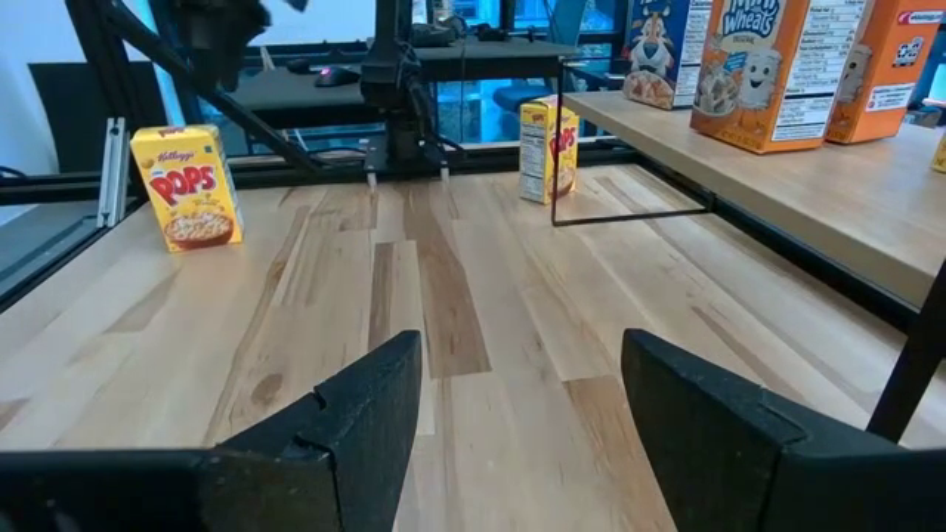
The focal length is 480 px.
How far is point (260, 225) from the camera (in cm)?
57.6
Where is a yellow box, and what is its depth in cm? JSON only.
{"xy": [540, 142], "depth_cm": 58.7}
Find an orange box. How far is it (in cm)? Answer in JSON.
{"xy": [872, 111], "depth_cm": 28.1}
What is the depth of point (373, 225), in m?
0.572
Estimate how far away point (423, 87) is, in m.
0.692
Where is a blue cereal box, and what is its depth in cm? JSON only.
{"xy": [668, 83], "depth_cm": 39.2}
